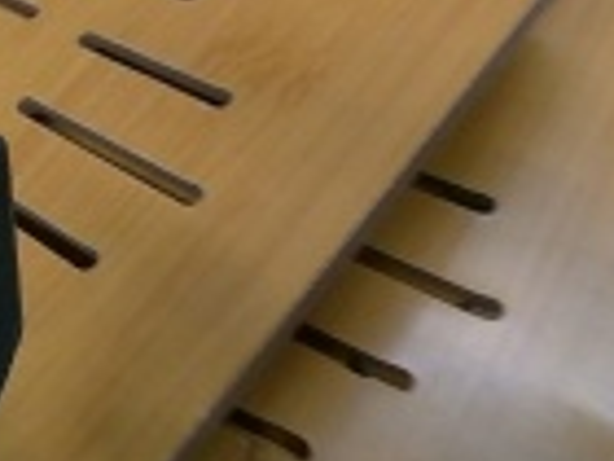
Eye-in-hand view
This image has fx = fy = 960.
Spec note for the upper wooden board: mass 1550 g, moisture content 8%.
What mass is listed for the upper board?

The listed mass is 1550 g.

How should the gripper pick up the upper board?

Pinch it by its exposed straight edge and lift slowly so it doesn't scrape the surface beneath.

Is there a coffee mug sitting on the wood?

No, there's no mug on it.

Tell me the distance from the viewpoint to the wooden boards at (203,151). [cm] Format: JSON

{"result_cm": 14.1}

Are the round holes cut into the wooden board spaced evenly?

The cutouts aren't round holes, they're long narrow slots with rounded ends.

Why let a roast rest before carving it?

Resting lets the juices redistribute so less runs out when you cut it.

